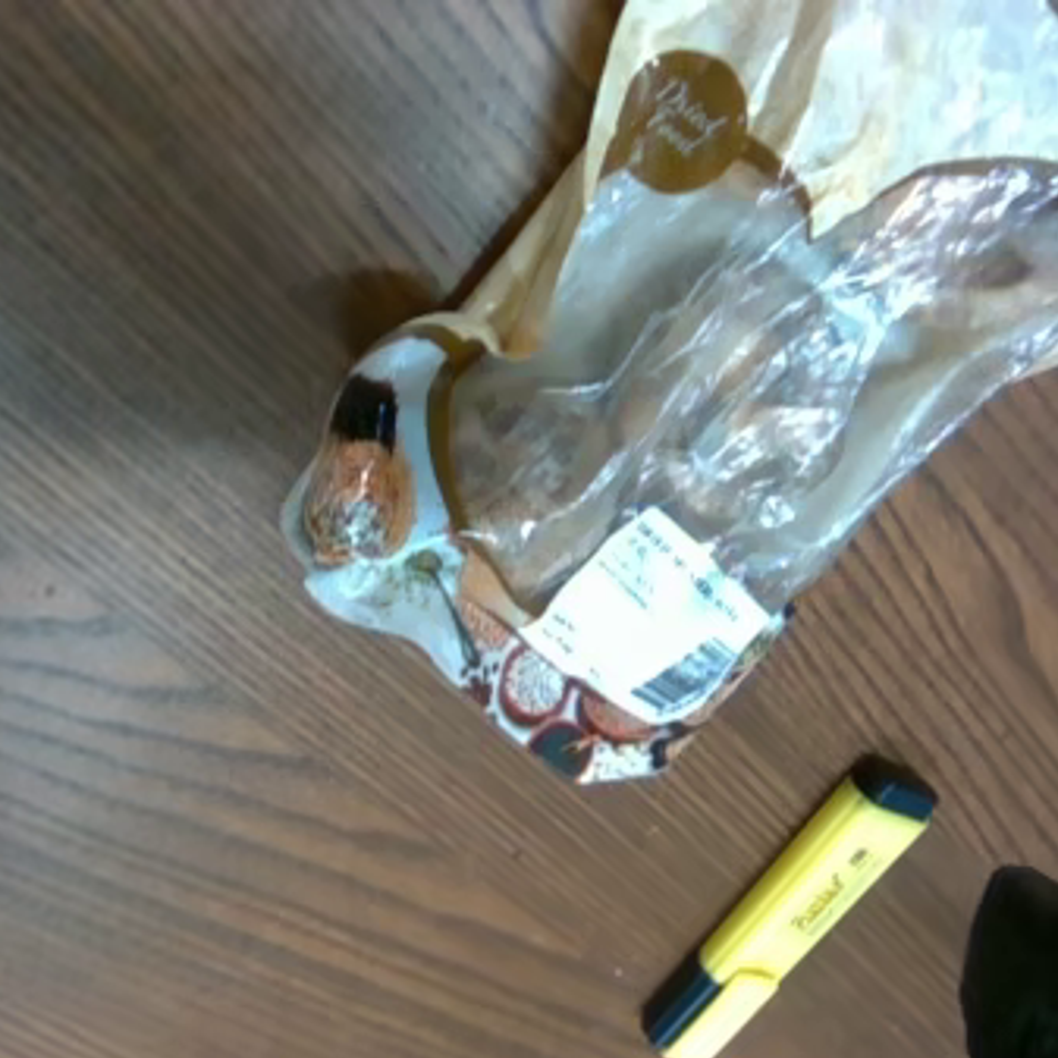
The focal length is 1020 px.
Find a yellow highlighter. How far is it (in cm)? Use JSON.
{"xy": [871, 817], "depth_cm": 27.6}
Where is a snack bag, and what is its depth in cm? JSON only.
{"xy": [905, 193], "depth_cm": 17.8}
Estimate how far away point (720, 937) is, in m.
0.305
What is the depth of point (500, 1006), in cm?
31.8
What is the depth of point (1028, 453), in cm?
24.0
